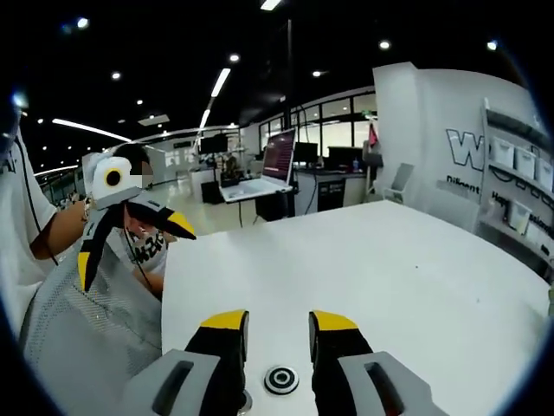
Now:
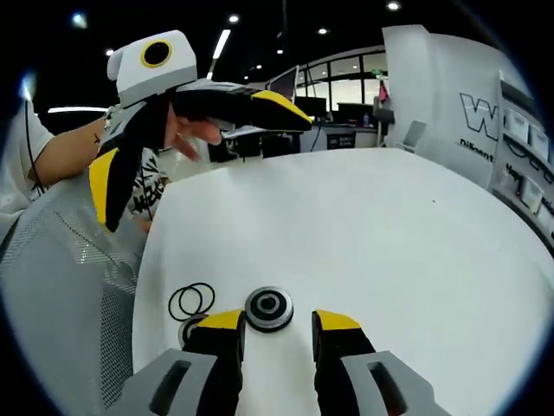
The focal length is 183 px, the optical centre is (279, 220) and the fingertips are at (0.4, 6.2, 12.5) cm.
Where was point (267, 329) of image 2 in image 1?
[281, 393]
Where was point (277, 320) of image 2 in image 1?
[288, 387]
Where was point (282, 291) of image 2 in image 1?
[291, 368]
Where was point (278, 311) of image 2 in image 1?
[289, 382]
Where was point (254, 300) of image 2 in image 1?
[271, 375]
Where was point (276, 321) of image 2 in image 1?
[287, 388]
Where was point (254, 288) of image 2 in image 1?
[270, 365]
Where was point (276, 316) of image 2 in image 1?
[288, 385]
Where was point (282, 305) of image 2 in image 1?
[292, 378]
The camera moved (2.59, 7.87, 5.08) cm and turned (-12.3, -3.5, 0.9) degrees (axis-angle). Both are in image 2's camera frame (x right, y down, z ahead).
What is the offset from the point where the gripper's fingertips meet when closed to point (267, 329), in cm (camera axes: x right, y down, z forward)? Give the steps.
Match in image 1: (281, 393)
Lens distortion: too large to triangulate
Estimated depth ≈ 13.3 cm
Right of the camera ≈ -0.9 cm
Down from the camera ≈ 9.1 cm
From the fingertips = (right, down, depth) − fingertips = (-0.9, 9.1, 13.3) − (0.4, 6.2, 12.5) = (-1.3, 2.9, 0.8) cm
Would the fingertips close on that exact spot? no
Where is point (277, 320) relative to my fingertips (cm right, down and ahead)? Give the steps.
Match in image 1: (288, 387)
Lens distortion: too large to triangulate
Estimated depth ≈ 13.3 cm
Right of the camera ≈ -0.1 cm
Down from the camera ≈ 8.1 cm
From the fingertips = (right, down, depth) − fingertips = (-0.1, 8.1, 13.3) − (0.4, 6.2, 12.5) = (-0.5, 1.9, 0.8) cm
Would the fingertips close on that exact spot? no
